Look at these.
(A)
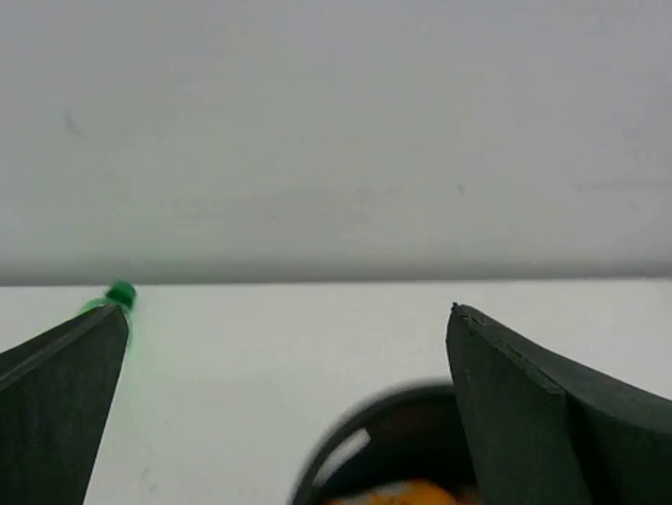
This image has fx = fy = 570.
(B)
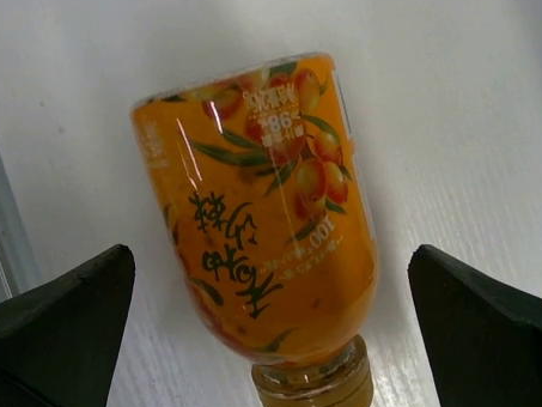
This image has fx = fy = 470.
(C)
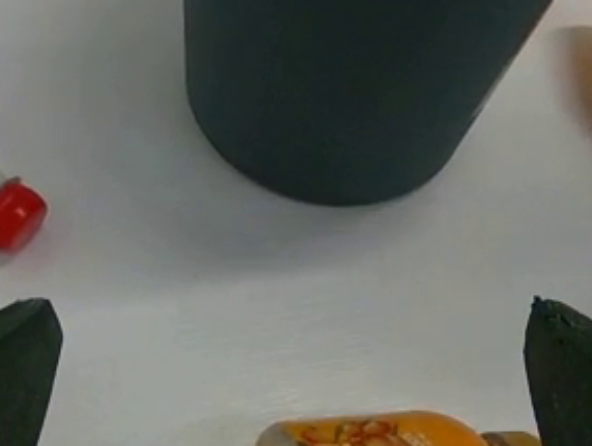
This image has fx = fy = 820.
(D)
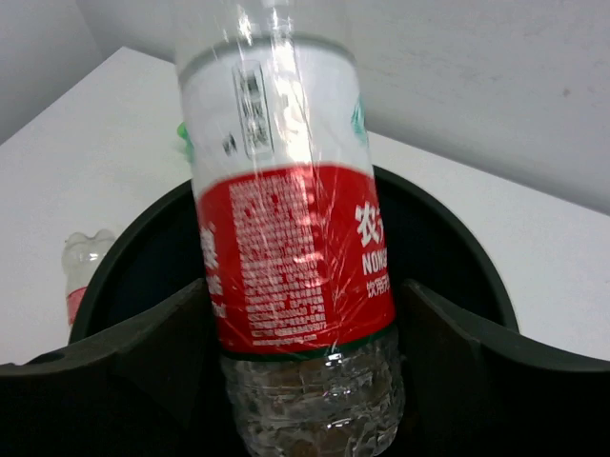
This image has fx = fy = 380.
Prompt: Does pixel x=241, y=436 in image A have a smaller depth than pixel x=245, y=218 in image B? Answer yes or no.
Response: no

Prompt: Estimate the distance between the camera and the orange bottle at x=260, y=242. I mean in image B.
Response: 12.1 centimeters

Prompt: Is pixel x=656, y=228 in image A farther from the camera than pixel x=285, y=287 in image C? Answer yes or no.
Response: yes

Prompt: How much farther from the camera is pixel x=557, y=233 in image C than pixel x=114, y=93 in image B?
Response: 24.6 centimeters

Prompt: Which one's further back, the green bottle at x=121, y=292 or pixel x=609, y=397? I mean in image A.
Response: the green bottle at x=121, y=292

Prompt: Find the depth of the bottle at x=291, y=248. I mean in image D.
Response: 11.2 centimeters

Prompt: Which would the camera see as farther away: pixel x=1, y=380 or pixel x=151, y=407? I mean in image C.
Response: pixel x=151, y=407

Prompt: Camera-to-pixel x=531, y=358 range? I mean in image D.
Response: 7.2 centimeters

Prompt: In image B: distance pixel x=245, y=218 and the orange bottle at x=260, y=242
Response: 0.7 centimeters

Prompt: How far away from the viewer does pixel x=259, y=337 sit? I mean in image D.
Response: 11.2 centimeters

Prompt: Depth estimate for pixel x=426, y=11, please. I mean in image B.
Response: 18.2 centimeters

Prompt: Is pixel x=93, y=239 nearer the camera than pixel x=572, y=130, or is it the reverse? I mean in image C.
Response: pixel x=93, y=239

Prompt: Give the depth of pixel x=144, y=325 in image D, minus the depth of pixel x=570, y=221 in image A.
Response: -61.8 centimeters

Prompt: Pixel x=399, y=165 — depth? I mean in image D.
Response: 52.9 centimeters

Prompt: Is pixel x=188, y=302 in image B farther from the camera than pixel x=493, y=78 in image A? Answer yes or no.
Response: no

